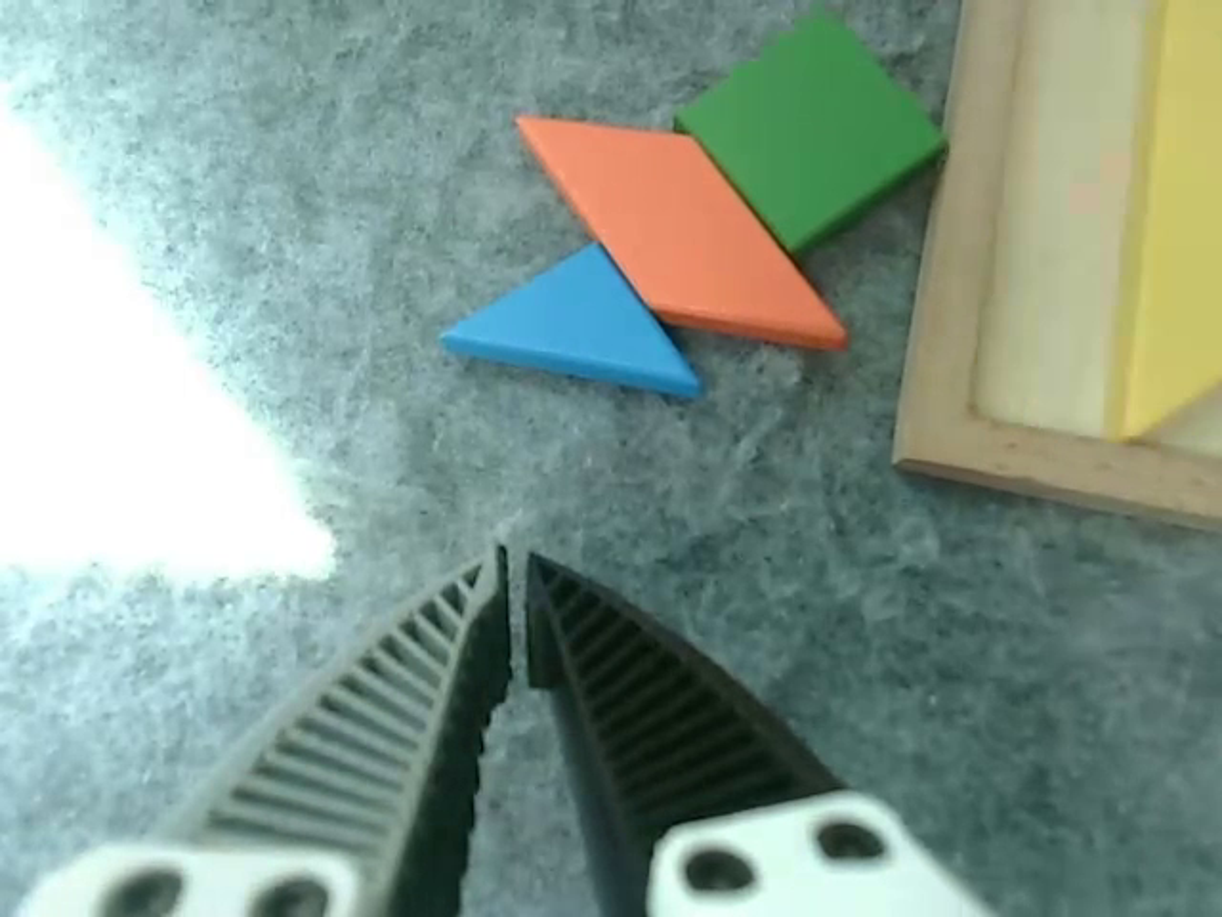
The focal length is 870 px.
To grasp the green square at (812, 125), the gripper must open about 3.2 centimetres.
